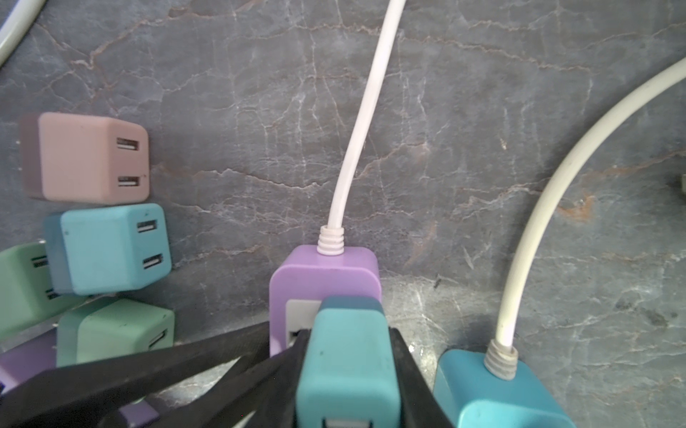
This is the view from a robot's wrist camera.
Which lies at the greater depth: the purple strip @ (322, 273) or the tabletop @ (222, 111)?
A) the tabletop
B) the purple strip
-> A
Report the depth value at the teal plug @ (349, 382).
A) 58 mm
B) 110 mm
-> A
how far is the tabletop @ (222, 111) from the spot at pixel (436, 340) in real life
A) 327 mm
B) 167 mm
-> B
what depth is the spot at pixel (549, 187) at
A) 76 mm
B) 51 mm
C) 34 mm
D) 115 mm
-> D
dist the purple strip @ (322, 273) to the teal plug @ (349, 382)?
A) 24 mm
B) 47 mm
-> B
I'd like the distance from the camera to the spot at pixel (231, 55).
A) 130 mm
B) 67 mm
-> A
